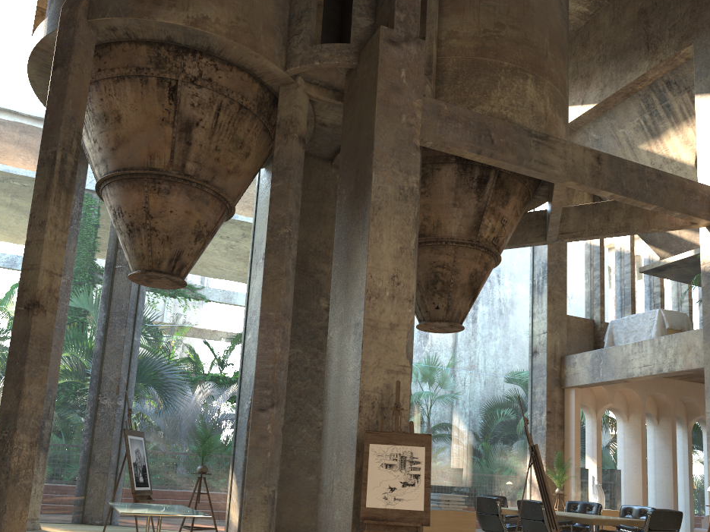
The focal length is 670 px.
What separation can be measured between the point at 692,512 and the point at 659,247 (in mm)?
6452

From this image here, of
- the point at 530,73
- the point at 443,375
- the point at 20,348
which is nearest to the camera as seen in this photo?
the point at 20,348

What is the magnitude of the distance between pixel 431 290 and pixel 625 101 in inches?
281

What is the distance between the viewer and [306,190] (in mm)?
11613

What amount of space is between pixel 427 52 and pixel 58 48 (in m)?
4.96

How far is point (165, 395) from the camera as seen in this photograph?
4060 cm

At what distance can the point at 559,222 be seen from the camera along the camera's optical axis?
1203 centimetres

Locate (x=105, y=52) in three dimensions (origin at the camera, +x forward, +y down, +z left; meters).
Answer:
(9.03, -2.72, 3.21)

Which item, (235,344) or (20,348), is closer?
(20,348)

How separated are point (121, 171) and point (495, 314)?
5257 centimetres

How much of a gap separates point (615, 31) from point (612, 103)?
1484 millimetres

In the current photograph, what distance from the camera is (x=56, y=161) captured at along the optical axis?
7.92 m

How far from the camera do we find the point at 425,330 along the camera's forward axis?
38.2ft

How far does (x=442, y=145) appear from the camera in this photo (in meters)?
9.67

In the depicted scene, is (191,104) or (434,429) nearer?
(191,104)

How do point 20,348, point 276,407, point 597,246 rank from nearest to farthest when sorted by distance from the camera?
point 20,348 → point 276,407 → point 597,246

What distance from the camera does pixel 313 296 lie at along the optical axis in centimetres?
1114

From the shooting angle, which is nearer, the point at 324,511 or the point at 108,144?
the point at 324,511

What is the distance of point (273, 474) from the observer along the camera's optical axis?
807 centimetres

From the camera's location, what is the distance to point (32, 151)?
45.9m

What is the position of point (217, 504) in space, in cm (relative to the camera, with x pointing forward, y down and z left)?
(3746, 1387, 805)

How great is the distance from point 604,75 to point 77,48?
11.1 metres

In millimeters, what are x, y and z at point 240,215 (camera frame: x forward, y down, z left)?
(53014, -3897, 8954)
